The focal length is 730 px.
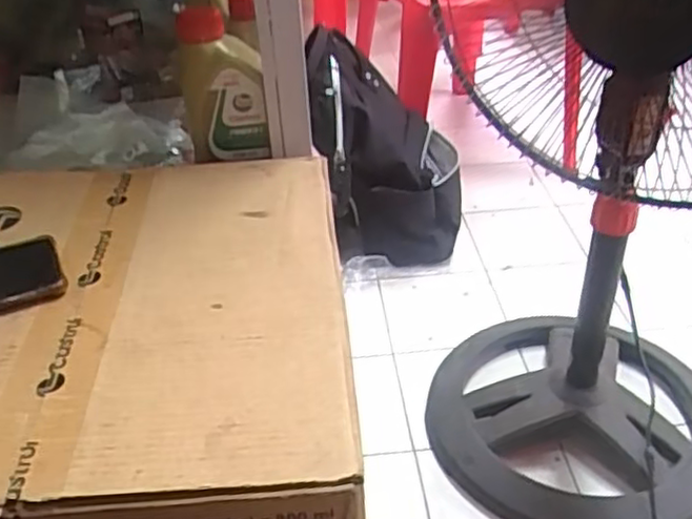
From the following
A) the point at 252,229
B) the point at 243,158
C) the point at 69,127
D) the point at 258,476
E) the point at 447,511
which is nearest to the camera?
the point at 258,476

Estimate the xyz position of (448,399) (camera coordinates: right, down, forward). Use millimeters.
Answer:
(153, 209, 1088)

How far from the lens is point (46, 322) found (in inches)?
21.22

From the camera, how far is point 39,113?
1024mm

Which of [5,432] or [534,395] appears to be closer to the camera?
[5,432]

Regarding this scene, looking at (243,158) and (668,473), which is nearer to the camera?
(243,158)

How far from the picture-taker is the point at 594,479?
0.939 metres

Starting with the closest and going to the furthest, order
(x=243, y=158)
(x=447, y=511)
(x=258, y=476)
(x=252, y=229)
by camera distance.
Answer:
(x=258, y=476) < (x=252, y=229) < (x=243, y=158) < (x=447, y=511)

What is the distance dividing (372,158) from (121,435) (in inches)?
34.81

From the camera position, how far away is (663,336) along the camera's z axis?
4.086 feet

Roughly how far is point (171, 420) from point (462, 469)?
0.630 metres

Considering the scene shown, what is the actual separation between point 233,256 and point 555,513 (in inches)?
22.82

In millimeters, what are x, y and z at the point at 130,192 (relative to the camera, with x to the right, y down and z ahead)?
(-206, -64, 699)

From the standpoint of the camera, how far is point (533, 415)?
1016mm

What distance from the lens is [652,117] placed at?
0.763m

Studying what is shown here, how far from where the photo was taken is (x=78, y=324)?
0.534 meters

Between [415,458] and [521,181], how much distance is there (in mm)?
876

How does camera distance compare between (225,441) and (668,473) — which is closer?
(225,441)

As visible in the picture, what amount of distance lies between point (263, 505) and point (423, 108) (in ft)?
4.250

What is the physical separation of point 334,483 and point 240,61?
0.443m

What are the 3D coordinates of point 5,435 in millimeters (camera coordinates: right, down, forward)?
(-211, 109, 453)

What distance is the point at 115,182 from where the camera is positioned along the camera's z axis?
2.301 feet

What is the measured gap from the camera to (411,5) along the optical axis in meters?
1.480
